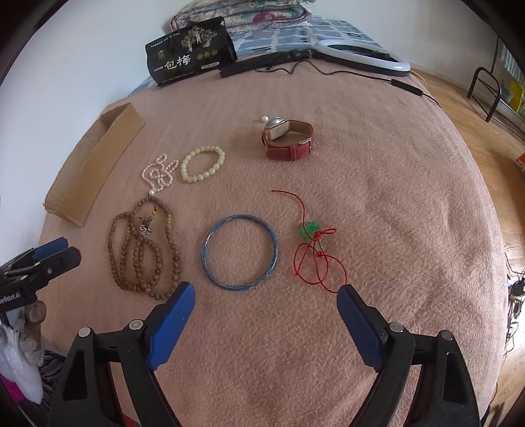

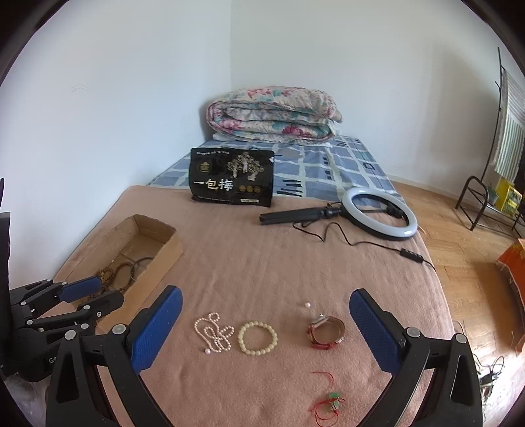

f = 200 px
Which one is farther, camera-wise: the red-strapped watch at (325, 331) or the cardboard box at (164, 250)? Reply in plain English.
Measured from the camera, the farther of the red-strapped watch at (325, 331) and the cardboard box at (164, 250) is the cardboard box.
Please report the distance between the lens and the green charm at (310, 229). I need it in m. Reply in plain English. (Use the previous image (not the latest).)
The distance between the camera and the green charm at (310, 229) comes out to 0.176 meters.
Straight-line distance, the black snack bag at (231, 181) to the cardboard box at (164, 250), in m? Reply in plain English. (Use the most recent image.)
The vector from the black snack bag at (231, 181) to the cardboard box at (164, 250) has a length of 0.268 meters.
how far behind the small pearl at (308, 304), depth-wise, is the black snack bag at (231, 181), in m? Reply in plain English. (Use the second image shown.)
Compared with the small pearl at (308, 304), the black snack bag at (231, 181) is farther from the lens by 0.206 meters.
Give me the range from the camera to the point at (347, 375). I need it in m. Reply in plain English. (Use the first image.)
The z-distance from the camera to the point at (347, 375) is 0.120 meters.
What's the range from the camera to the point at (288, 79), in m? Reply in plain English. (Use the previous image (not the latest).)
Measured from the camera, the point at (288, 79) is 0.300 meters away.
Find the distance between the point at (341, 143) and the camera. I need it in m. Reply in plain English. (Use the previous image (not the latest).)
The point at (341, 143) sits 0.210 meters from the camera.
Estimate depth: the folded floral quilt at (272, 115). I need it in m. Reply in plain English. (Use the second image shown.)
The folded floral quilt at (272, 115) lies at roughly 0.978 meters from the camera.
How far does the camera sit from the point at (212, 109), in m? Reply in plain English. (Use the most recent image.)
In camera coordinates, the point at (212, 109) has a depth of 0.963 meters.
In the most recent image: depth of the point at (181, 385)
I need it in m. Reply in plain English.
The point at (181, 385) has a depth from the camera of 0.211 meters.
